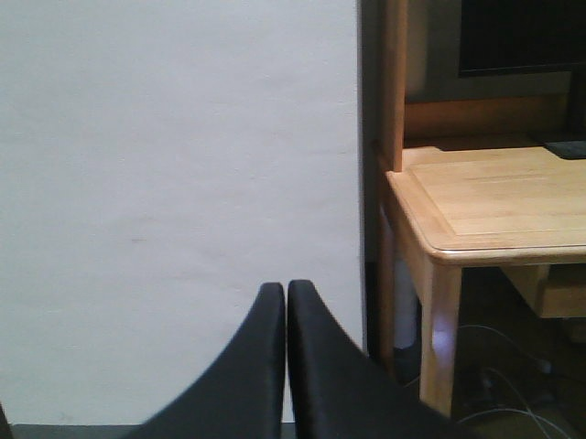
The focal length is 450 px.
Q: Need depth of pixel x=170, y=64 from the camera.
A: approx. 78.7cm
Q: Estimate the camera's range to pixel x=249, y=79.
A: approx. 79.0cm
Q: How long would a straight line from pixel x=249, y=79 to pixel x=170, y=64 be?
A: approx. 13.7cm
Q: Depth check: is pixel x=364, y=359 in front of pixel x=421, y=111 from the camera's point of view?
A: yes
